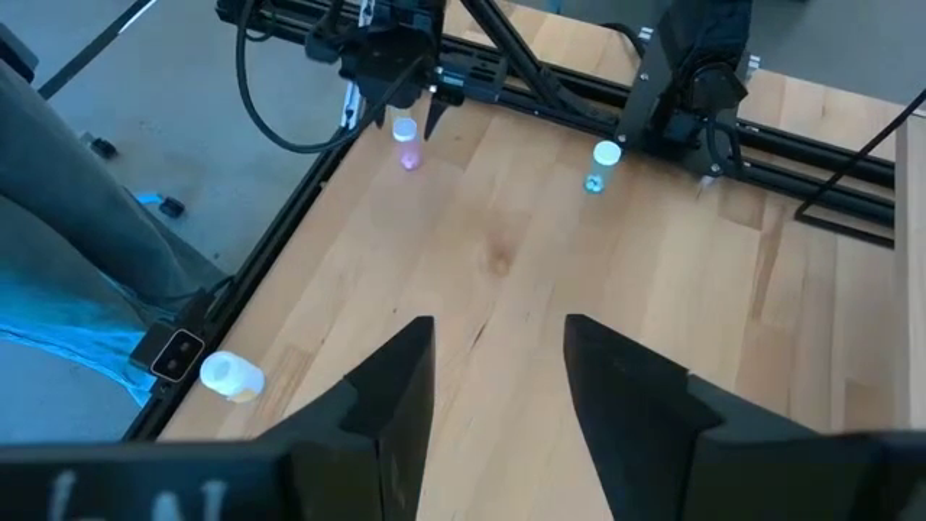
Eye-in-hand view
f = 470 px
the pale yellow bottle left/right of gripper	Left
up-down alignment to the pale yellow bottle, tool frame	Down 18.5 cm
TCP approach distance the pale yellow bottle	24.2 cm
